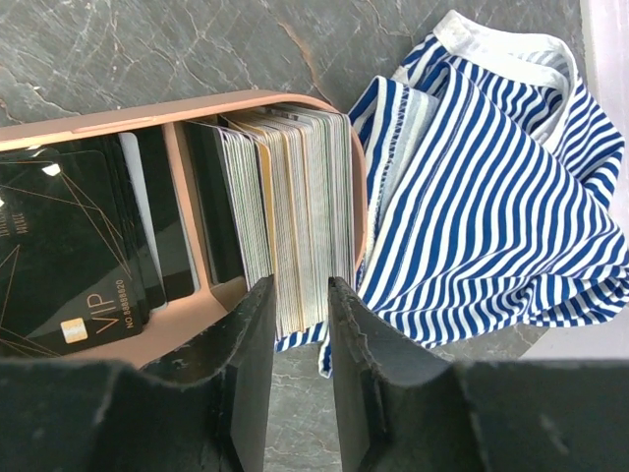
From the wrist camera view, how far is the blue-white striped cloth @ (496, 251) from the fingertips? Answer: About 14.6 cm.
